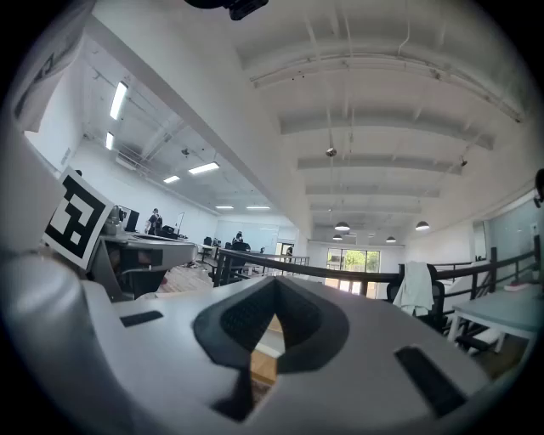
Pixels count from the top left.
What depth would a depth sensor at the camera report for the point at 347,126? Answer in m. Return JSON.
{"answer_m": 1.98}

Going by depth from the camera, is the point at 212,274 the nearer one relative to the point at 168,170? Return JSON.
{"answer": true}

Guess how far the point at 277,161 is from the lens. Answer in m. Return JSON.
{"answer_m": 2.67}

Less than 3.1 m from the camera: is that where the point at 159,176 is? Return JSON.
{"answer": false}

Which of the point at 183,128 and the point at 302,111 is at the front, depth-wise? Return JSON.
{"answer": "point at 302,111"}

